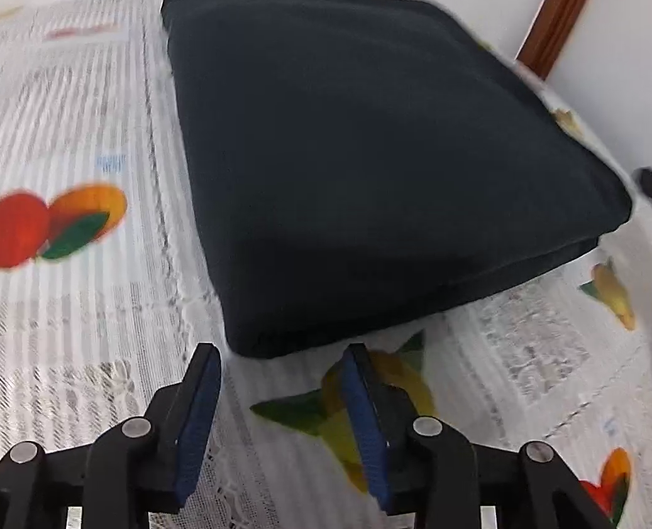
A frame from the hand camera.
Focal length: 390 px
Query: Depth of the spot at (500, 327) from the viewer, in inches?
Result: roughly 8.5 in
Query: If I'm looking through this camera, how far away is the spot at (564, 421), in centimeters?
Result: roughly 18.9 cm
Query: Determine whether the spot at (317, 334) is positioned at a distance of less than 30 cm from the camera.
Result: yes
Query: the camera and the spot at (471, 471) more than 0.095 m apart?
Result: no
